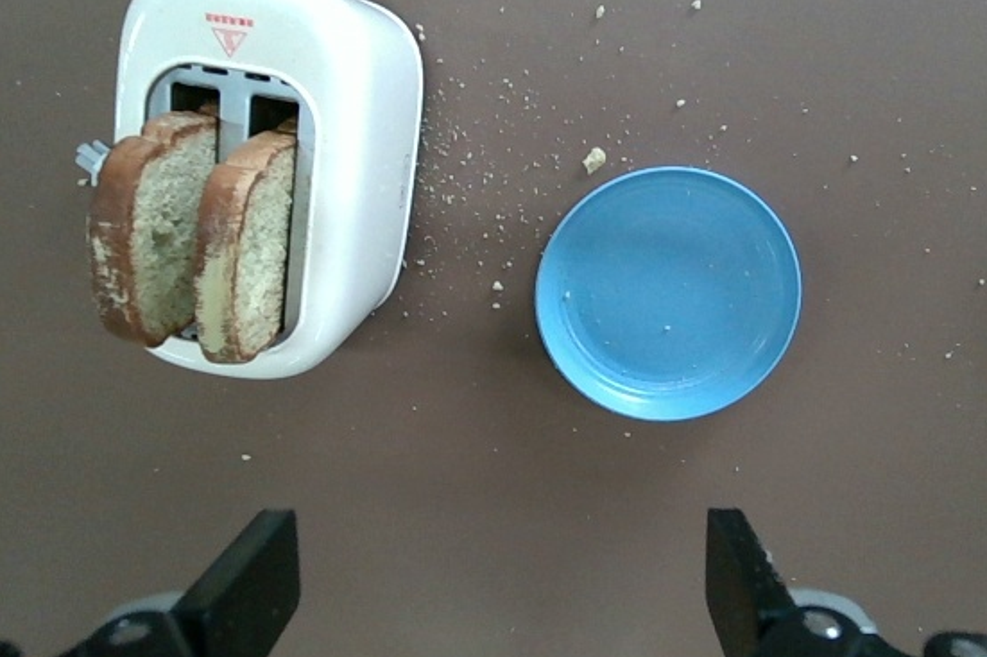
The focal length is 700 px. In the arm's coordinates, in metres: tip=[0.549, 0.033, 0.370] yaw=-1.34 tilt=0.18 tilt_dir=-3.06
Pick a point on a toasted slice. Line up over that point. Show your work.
Toasted slice: pixel (145, 199)
Where the gripper would land: (547, 214)
Error right in the picture ≈ -0.175 m
Error up in the picture ≈ 0.052 m
Picture right, in the arm's axes = (cos(yaw), sin(yaw)) = (cos(-1.34), sin(-1.34)) = (0.229, -0.973)
Picture up, in the arm's axes = (-sin(yaw), cos(yaw)) = (0.973, 0.229)
Move = error right × picture right + error up × picture up = -0.175 × (0.229, -0.973) + 0.052 × (0.973, 0.229) = (0.011, 0.182) m
Goal = tip + move = (0.549, 0.033) + (0.011, 0.182) = (0.560, 0.215) m
Length of the move = √(0.011² + 0.182²) = 0.182 m
Lined up before moving (within 0.02 m)? 0.182 ≥ 0.02, so no
